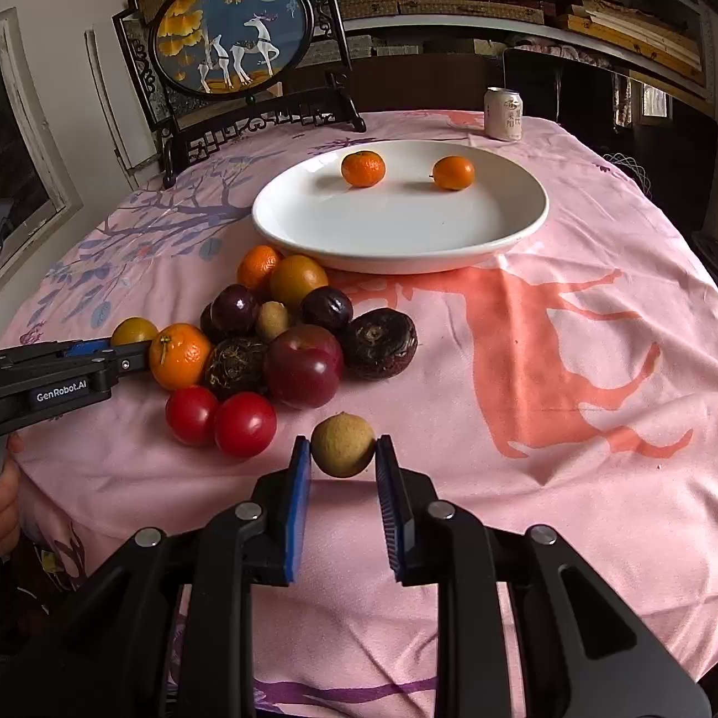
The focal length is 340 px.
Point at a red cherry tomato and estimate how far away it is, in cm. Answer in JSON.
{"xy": [247, 417], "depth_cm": 14.5}
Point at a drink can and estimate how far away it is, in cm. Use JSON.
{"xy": [502, 103], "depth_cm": 37.2}
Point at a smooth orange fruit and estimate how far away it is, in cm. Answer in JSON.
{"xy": [179, 350], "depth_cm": 17.1}
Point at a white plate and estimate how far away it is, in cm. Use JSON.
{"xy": [404, 225], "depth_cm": 25.9}
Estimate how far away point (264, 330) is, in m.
0.190
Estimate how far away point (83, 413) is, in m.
0.191
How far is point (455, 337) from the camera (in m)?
0.186
